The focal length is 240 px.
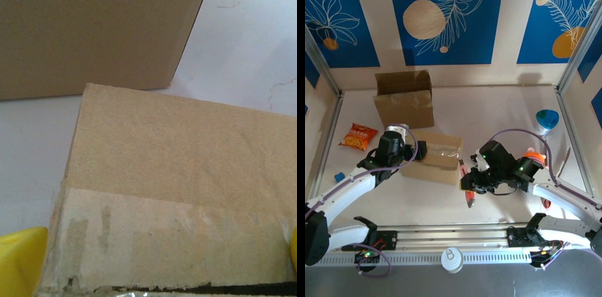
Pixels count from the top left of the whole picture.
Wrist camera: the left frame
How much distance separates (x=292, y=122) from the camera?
12.0 centimetres

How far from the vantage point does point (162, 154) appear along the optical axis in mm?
101

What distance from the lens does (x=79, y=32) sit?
201 mm

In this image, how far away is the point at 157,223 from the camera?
0.284 ft

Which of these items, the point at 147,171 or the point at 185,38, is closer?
the point at 147,171

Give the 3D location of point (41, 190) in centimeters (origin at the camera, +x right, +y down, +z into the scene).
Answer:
(-9.6, 3.8, 22.5)

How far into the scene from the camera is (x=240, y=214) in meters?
0.092

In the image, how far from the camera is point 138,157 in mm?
99

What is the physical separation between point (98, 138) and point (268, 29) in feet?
1.407

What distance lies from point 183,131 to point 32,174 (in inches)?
6.87

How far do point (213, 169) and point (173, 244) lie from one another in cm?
3.5

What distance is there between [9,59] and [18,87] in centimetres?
3.7

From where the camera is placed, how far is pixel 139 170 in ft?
0.316

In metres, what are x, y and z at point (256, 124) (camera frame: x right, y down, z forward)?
(0.053, -0.012, 0.116)

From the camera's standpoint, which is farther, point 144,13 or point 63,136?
point 63,136

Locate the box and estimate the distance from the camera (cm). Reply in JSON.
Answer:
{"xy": [216, 174], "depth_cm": 10.0}

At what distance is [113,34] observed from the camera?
211 mm

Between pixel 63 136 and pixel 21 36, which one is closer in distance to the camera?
pixel 21 36
